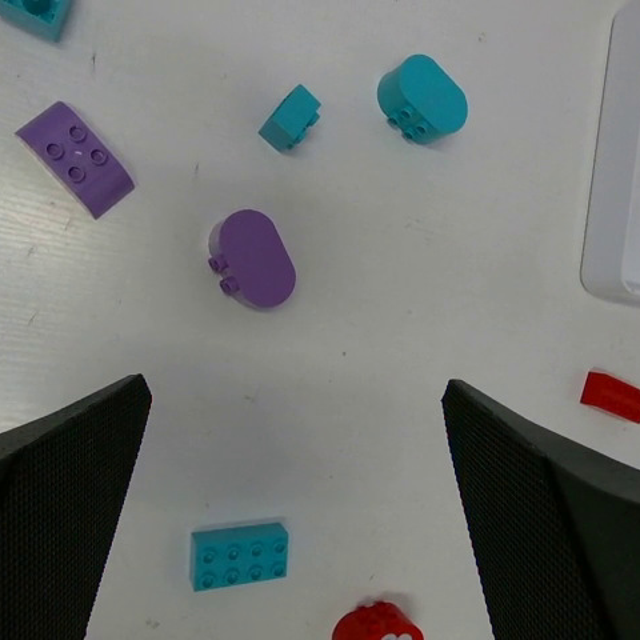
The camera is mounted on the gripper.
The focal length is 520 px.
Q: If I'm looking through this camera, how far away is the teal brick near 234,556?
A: 33.8 centimetres
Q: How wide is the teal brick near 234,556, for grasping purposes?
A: 3.6 centimetres
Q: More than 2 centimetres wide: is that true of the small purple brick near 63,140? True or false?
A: True
